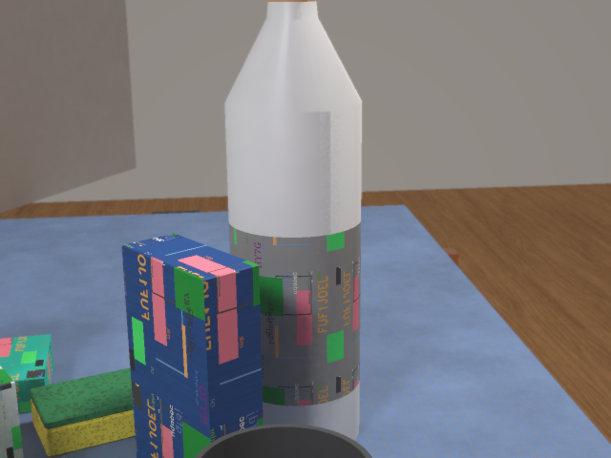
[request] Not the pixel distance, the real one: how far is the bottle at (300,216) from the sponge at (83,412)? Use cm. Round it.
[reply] 21 cm
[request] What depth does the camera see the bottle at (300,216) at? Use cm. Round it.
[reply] 53 cm
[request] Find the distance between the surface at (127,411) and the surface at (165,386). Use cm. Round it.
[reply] 12 cm
